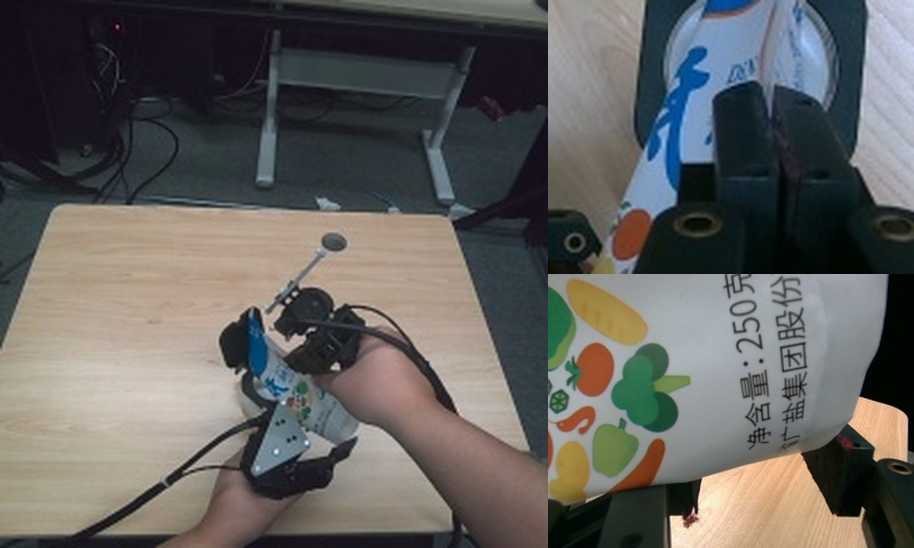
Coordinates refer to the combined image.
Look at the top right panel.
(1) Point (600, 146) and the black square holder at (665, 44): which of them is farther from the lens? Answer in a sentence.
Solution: From the camera's viewpoint, the farther of point (600, 146) and the black square holder at (665, 44) is point (600, 146).
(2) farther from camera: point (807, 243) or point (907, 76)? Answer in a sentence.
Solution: Of point (807, 243) and point (907, 76), the one sitting further away is point (907, 76).
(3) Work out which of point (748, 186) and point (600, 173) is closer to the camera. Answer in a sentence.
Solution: Looking at point (748, 186) and point (600, 173), the camera sits closer to point (748, 186).
